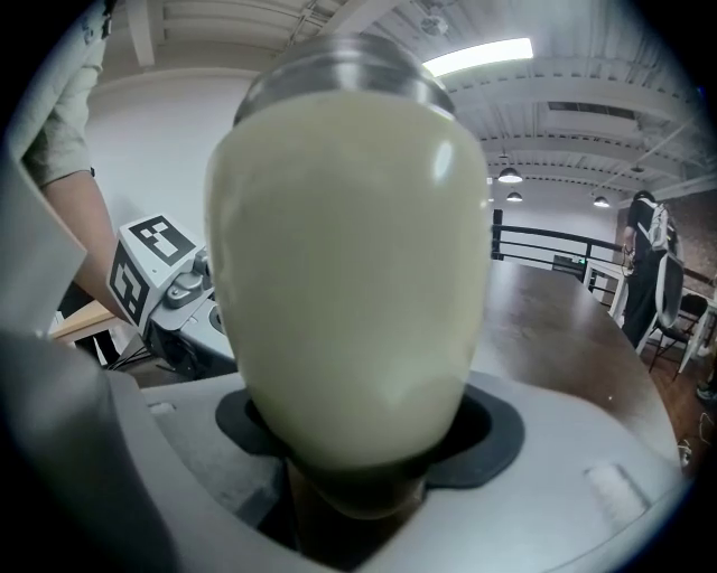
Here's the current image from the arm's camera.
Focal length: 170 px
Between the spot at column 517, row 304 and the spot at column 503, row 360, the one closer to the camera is the spot at column 503, row 360.
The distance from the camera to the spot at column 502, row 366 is 146 mm.
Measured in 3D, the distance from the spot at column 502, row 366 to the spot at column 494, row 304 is 179 mm.
